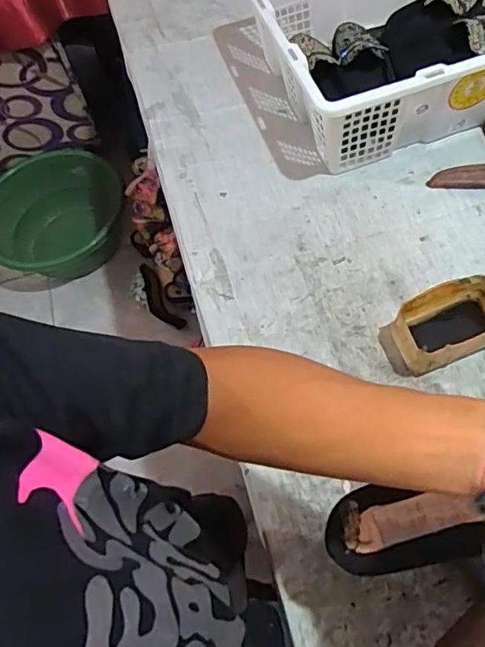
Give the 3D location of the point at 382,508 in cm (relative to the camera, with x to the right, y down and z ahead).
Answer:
(11.2, 14.4, 45.6)

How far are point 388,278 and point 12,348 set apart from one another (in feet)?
1.689

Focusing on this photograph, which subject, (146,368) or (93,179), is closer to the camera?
(146,368)

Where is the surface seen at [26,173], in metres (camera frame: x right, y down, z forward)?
(-0.661, -0.469, 1.744)

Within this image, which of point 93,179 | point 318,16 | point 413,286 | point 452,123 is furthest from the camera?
point 93,179

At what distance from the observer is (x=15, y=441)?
290mm

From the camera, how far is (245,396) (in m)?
0.382

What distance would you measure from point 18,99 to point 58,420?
1438 millimetres

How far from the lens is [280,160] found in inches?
32.26

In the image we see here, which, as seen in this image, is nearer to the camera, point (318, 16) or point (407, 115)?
point (407, 115)

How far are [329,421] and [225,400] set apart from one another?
0.237 ft

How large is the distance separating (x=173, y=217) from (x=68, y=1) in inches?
40.54

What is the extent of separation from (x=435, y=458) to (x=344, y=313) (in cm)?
38.7

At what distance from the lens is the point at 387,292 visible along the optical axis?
2.321 ft

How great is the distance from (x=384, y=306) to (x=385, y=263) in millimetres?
64

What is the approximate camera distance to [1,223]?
1819mm

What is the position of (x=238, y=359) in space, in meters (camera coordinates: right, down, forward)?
(-0.002, 0.023, 0.403)

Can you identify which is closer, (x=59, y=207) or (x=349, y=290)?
(x=349, y=290)

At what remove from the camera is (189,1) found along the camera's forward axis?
1034 mm

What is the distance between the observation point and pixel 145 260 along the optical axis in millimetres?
1647

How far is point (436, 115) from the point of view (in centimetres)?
74.9

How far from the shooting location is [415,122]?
2.460 ft

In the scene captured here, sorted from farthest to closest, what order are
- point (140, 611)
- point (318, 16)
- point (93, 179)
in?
point (93, 179)
point (318, 16)
point (140, 611)
